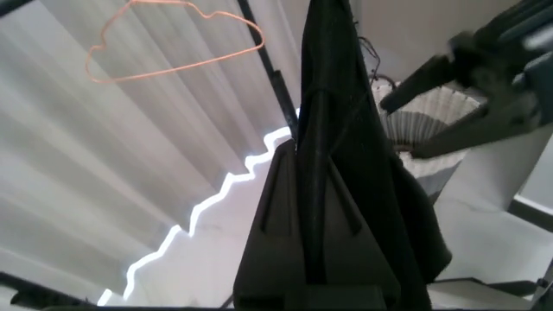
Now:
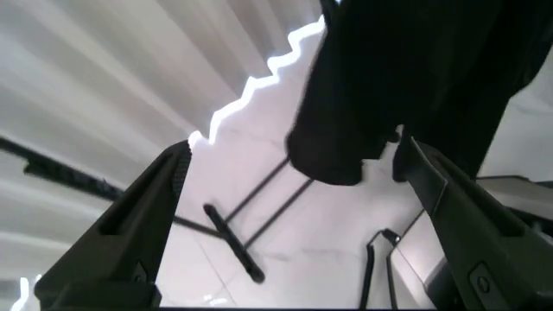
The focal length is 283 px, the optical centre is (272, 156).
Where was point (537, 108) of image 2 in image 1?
[477, 204]
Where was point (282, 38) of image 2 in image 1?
[259, 141]
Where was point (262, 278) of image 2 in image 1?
out of view
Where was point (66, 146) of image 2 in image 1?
[44, 252]
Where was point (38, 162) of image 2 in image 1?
[27, 292]
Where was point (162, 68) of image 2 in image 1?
[149, 172]
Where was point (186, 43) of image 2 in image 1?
[172, 150]
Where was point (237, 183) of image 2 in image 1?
[216, 282]
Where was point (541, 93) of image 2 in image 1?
[478, 191]
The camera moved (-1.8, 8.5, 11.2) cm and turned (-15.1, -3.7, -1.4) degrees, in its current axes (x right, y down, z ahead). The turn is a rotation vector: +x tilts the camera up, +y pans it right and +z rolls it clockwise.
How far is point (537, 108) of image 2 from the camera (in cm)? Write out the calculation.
Match in image 1: (477, 204)
Lens distortion: small
Corrected for the turn = (477, 204) rotated by (15.1, 3.7, 1.4) degrees = (503, 135)
Shift in x = 503 − 537 = -34 px
Pixels from centre = 503 − 272 = 231 px
Depth = (focal length × move right − pixels from centre × move ahead) / shift = (283 × (-1.8) − 231 × 11.2) / (-34) = (-509.4 − 2587.2) / (-34) = -3096.6 / (-34) = 91.1 cm
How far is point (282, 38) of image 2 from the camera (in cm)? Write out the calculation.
Match in image 1: (259, 141)
Lens distortion: small
Corrected for the turn = (259, 141) rotated by (15.1, 3.7, 1.4) degrees = (279, 63)
Shift in y = 63 − 38 = 25 px
Pixels from centre = 63 − 156 = -93 px
Depth = (focal length × move down − pixels from centre × move ahead) / shift = (283 × 8.5 − (-93) × 11.2) / 25 = (2405.5 − (-1041.6)) / 25 = 3447.1 / 25 = 137.9 cm
